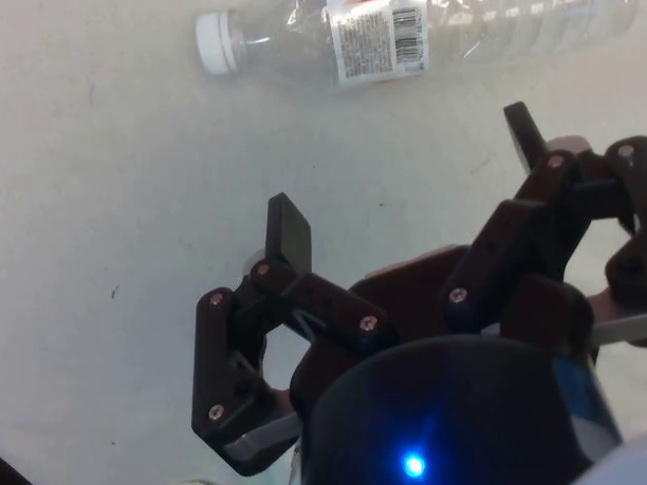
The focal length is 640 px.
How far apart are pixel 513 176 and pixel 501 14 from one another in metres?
0.157

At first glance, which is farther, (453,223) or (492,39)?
(453,223)

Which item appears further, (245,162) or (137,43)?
(245,162)

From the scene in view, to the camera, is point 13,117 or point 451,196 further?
point 451,196

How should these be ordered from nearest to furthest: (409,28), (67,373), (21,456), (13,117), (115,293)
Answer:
(409,28) → (13,117) → (115,293) → (67,373) → (21,456)

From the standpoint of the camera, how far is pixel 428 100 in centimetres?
41.6

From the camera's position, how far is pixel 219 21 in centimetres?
34.6

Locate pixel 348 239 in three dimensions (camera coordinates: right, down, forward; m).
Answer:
(0.019, -0.002, 0.487)

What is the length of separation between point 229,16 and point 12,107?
0.539 ft

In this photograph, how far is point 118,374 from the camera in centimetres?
57.9

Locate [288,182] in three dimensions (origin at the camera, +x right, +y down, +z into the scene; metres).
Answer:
(-0.025, -0.043, 0.453)

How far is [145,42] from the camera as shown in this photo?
388 millimetres

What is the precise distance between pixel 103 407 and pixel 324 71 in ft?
1.375

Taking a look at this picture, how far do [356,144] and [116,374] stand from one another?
0.314 metres

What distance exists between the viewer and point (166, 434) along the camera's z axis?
0.639 metres

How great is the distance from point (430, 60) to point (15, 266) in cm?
35.2

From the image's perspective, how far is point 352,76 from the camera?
341mm

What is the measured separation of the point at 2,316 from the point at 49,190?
0.143 metres

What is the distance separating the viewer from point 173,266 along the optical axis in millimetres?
500

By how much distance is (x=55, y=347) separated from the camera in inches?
21.83

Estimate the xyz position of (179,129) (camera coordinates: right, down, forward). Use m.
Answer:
(-0.095, -0.074, 0.425)

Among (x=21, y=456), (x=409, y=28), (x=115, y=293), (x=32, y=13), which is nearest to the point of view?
(x=409, y=28)

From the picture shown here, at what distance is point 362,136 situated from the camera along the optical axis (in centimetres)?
43.2
